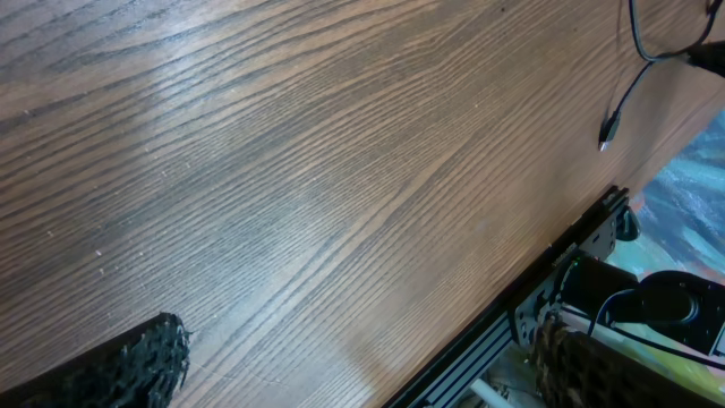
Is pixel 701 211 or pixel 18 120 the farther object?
pixel 701 211

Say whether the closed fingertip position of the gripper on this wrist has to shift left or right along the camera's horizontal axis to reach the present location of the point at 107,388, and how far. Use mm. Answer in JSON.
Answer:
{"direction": "left", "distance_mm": 48}

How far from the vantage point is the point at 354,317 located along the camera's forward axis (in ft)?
1.023

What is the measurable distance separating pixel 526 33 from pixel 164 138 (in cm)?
29.9

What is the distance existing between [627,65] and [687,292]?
0.261 m

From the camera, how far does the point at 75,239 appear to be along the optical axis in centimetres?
18.8

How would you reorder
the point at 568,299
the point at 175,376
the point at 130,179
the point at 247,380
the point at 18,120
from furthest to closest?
the point at 568,299 > the point at 247,380 > the point at 130,179 > the point at 18,120 > the point at 175,376

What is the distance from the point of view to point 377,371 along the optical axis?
1.149 feet

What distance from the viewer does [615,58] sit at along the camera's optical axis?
407 millimetres

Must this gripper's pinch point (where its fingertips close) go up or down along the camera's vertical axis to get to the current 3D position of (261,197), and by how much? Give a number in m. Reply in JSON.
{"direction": "up", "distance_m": 0.038}

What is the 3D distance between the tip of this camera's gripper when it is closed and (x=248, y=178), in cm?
15.7

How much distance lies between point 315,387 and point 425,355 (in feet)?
0.415

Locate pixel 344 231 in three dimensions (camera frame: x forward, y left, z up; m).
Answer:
(0.279, 0.014, -0.020)

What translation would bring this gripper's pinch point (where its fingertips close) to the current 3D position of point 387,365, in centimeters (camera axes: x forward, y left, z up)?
(26.0, -2.4, -12.2)

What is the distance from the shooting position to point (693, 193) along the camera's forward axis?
2.771 feet

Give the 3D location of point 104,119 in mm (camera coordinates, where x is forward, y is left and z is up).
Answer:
(179, 127, 42)

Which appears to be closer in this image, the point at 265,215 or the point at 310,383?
the point at 265,215

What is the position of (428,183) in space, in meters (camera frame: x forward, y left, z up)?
(0.311, -0.055, 0.018)

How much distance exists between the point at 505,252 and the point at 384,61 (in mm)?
259

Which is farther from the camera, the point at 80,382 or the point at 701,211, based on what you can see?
the point at 701,211

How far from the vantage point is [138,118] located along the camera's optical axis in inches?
7.34

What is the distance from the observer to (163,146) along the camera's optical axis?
0.644 feet

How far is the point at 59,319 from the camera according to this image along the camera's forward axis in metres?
0.194

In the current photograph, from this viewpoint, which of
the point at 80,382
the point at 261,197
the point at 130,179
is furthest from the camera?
the point at 261,197

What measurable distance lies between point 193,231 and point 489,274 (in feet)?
1.014

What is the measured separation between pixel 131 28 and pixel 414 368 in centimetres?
36.5

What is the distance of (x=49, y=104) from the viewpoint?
166mm
